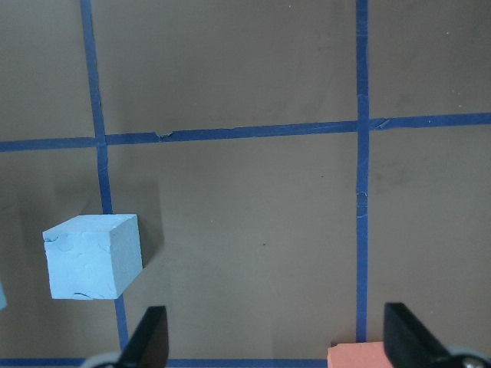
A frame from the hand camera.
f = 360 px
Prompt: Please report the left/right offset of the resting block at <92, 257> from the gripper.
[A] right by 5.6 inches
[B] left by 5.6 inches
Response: B

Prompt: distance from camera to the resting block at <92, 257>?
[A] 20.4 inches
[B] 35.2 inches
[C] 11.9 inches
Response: C

